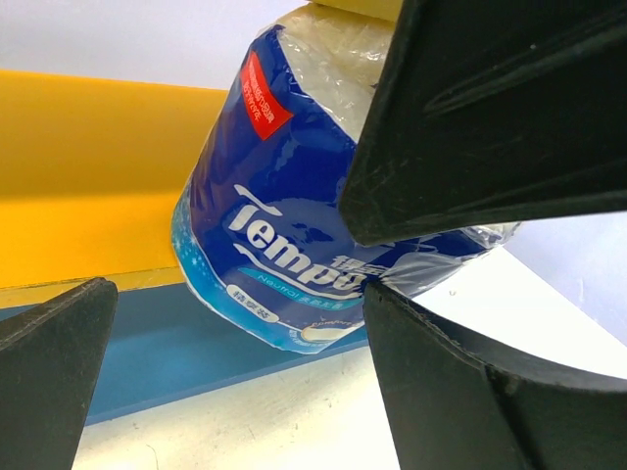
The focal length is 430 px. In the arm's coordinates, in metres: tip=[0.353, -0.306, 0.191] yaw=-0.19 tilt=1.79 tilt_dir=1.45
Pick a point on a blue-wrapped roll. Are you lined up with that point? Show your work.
Blue-wrapped roll: at (270, 225)
Where the gripper would land if lowered vertically: (236, 288)
Offset right in the picture ≈ 0.001 m
Offset up in the picture ≈ -0.005 m (measured in the arm's xy plane; from this camera angle, the point appears above the landing spot)
Picture right, in the arm's axes = (cos(yaw), sin(yaw)) = (cos(-0.19), sin(-0.19)) = (0.982, -0.189)
Picture up, in the arm's axes = (-sin(yaw), cos(yaw)) = (0.189, 0.982)
Move = offset right * picture right + offset up * picture up = 0.001 * (0.982, -0.189) + (-0.005) * (0.189, 0.982) = (0.000, -0.005) m
New position = tip + move = (0.353, -0.306) + (0.000, -0.005) = (0.353, -0.311) m
Length of the move = sqrt(0.000^2 + (-0.005)^2) = 0.005 m
Lined up (within 0.02 m)? 0.005 < 0.02, so yes
